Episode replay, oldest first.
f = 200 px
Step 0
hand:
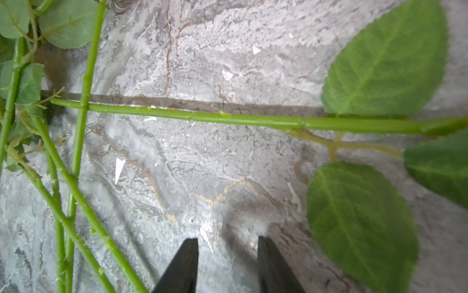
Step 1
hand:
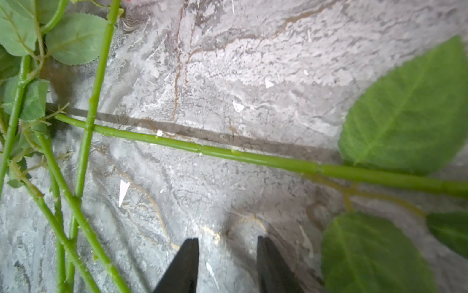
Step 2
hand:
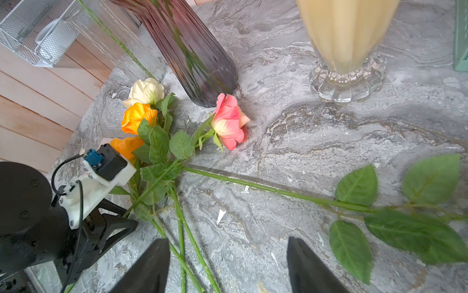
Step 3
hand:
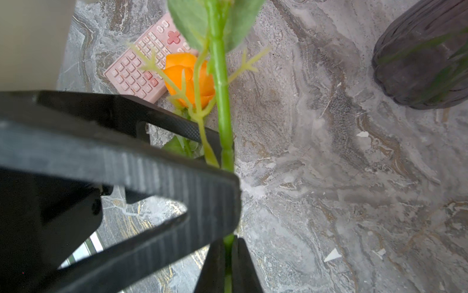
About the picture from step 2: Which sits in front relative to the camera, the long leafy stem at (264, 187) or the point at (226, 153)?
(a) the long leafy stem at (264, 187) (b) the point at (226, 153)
a

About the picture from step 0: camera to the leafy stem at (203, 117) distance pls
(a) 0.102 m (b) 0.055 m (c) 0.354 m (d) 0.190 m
a

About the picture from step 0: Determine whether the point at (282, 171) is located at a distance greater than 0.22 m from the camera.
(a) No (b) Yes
a

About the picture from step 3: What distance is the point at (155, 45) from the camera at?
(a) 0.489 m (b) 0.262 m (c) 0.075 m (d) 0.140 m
b

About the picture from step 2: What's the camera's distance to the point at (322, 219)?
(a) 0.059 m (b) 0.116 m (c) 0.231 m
c

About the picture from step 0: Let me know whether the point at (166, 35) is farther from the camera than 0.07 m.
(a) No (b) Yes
b

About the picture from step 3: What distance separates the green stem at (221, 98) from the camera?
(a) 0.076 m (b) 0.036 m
a

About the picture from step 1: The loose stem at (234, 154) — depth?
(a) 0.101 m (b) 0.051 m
a

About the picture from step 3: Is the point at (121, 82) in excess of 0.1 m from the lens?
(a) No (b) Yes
b

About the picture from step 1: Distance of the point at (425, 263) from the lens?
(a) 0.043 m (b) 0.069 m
b

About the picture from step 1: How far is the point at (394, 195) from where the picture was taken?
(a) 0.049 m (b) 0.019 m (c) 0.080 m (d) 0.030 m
c

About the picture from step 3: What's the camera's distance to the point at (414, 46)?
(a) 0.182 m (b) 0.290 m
a

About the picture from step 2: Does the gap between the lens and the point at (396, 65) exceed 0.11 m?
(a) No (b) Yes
b

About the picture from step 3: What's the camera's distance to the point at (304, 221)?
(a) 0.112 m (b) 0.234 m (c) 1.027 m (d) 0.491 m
b

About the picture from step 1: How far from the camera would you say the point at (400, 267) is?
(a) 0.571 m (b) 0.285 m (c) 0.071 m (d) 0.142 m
c

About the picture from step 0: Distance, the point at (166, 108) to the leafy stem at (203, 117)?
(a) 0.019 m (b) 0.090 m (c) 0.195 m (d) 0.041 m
d

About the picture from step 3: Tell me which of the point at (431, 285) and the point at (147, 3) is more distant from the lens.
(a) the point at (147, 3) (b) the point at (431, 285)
a

